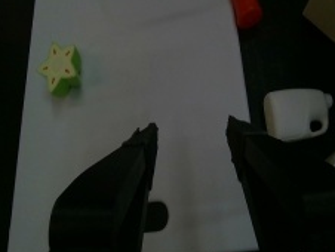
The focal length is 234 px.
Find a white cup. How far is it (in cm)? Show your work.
Location: (296, 107)
Edge pixels: (264, 115), (328, 115)
Span in the image = 328 - 264 = 64 px
True span ≈ 6.4 cm
Distance = focal length · true span / span in the image = 234 · 6.4 / 64 = 23.4 cm
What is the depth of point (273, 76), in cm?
27.5
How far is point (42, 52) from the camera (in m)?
0.316
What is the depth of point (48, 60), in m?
0.283
